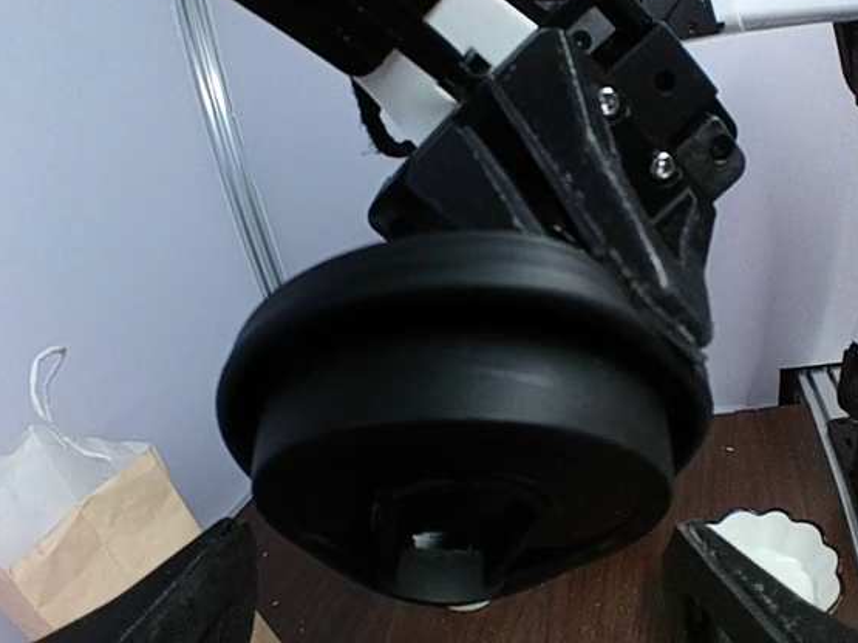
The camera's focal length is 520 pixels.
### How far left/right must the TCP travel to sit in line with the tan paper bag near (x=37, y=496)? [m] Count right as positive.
-0.35

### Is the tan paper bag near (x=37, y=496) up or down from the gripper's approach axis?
down

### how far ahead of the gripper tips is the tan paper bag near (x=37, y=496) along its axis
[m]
0.15

